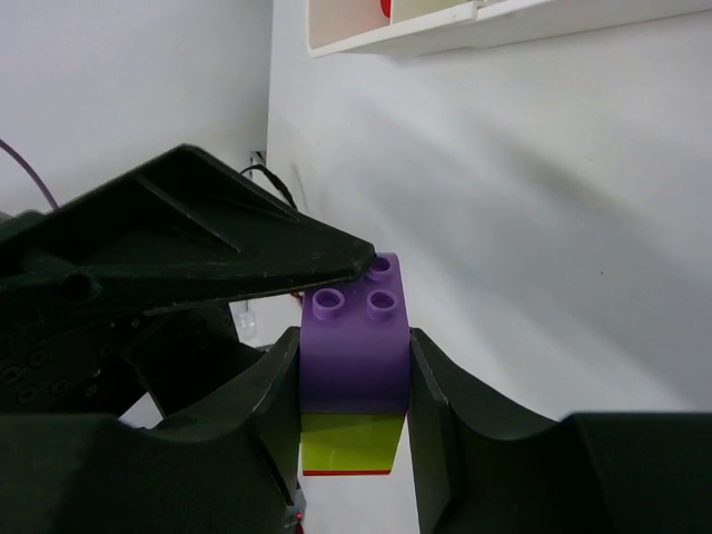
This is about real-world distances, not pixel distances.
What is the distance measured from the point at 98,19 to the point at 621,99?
0.762m

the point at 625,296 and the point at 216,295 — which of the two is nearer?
the point at 216,295

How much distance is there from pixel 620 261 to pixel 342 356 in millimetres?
188

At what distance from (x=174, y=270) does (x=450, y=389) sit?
0.082m

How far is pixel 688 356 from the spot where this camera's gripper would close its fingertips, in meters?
0.174

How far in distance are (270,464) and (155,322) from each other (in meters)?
0.118

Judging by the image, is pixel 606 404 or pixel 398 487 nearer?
pixel 606 404

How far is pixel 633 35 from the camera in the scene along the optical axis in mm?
214

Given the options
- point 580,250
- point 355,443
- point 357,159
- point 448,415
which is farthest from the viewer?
point 357,159

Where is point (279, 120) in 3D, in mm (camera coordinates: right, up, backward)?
(-138, 249, -717)

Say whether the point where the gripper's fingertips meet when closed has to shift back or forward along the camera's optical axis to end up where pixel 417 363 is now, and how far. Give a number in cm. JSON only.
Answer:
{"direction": "back", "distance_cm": 3.8}

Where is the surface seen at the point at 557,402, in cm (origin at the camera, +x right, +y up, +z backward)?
(12.7, -8.5, -28.5)

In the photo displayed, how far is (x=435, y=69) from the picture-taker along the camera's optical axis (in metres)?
0.352

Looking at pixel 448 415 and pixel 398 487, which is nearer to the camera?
pixel 448 415

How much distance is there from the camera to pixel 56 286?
4.28 inches

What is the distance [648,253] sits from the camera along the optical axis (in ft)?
0.729

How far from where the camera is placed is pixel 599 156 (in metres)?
0.239

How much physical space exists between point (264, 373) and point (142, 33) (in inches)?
31.49

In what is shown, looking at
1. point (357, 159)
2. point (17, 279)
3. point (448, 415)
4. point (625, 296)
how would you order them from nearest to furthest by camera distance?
point (448, 415) → point (17, 279) → point (625, 296) → point (357, 159)

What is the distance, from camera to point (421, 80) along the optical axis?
370mm

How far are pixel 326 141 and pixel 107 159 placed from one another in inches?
18.86

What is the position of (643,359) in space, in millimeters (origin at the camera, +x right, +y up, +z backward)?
(149, -47, -231)

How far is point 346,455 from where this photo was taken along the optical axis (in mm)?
141

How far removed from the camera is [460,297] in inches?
14.25

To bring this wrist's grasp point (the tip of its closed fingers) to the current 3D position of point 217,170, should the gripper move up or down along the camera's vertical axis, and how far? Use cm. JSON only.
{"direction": "up", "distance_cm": 5.7}

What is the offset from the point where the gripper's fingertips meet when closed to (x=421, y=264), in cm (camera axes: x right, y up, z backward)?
(5.5, 2.9, -25.6)

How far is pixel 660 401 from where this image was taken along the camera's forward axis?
226 mm
